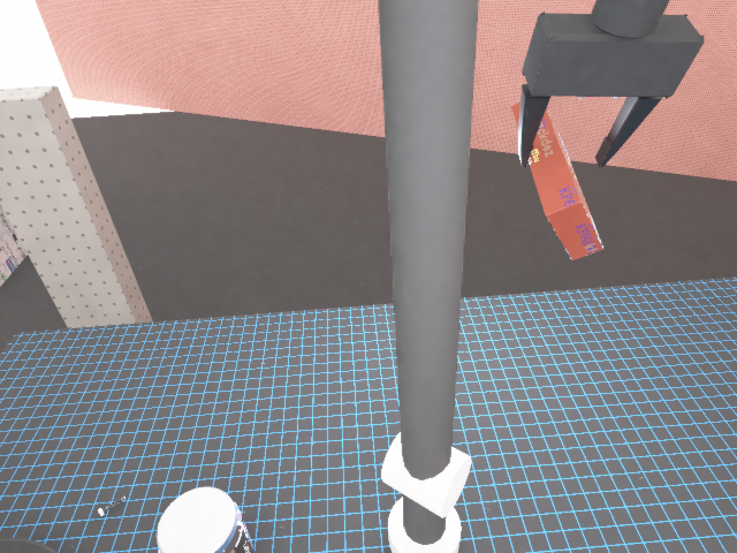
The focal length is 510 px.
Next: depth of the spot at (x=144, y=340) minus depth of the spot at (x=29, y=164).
-59.7 cm
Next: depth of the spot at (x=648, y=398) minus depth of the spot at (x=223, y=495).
20.5 cm
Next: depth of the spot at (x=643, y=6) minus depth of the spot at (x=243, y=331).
-49.6 cm
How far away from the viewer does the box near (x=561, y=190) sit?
50.9 cm
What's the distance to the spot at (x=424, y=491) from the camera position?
47.6 cm
